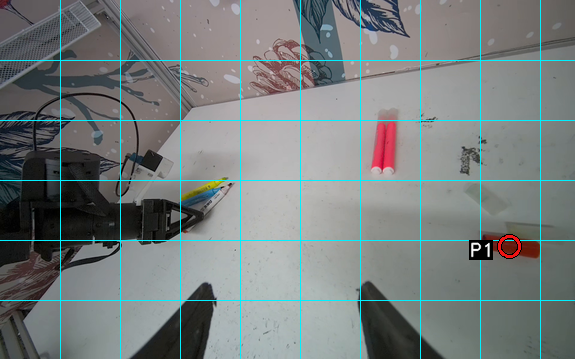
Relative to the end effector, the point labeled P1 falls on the right.
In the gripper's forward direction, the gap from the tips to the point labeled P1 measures 9.0 centimetres.
